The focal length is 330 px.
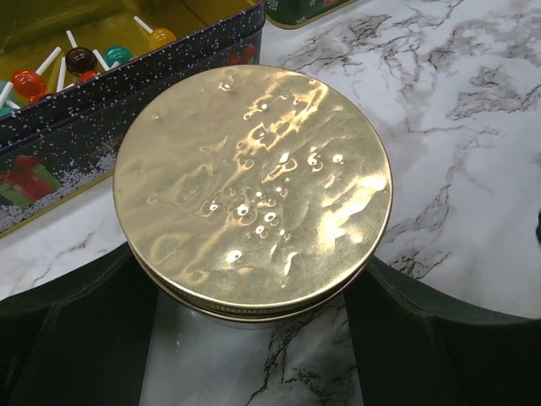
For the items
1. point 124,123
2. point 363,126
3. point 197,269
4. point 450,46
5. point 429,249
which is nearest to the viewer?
point 197,269

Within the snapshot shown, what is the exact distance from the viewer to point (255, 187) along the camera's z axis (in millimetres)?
94

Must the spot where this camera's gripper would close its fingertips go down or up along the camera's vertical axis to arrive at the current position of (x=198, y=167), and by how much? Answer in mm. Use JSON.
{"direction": "up", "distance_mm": 30}

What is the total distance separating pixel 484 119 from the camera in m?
0.210

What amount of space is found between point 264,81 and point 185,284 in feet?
0.230

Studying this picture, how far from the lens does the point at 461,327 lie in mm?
54

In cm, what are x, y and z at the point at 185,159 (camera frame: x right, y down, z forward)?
(-2.5, -1.4, 9.6)

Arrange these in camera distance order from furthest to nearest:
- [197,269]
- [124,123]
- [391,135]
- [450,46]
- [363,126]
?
[450,46] → [391,135] → [124,123] → [363,126] → [197,269]

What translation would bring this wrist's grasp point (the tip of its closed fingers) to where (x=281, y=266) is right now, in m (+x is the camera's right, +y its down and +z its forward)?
(0.009, -0.004, -0.064)

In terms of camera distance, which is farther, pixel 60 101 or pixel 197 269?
pixel 60 101

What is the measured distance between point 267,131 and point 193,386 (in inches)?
3.96

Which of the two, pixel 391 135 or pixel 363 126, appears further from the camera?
pixel 391 135

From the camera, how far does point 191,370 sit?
0.130 m

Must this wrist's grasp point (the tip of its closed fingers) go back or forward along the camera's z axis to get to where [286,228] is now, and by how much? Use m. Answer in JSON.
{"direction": "back", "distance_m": 0.060}

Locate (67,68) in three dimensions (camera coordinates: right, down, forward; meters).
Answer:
(-0.110, -0.074, 0.175)

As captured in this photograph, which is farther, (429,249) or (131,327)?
(429,249)

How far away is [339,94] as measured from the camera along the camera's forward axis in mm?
111

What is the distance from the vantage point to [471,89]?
0.727 feet

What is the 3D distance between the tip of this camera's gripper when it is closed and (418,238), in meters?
0.083

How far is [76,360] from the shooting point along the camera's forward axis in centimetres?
7.1

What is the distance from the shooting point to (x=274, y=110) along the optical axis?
10.6 centimetres

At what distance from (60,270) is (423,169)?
19.0 cm

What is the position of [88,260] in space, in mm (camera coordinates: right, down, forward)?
(-81, 23, 145)

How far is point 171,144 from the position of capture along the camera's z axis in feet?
0.321

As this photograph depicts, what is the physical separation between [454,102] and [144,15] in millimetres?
210

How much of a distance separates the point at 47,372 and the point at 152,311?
0.058 metres

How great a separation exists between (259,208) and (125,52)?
0.142 meters
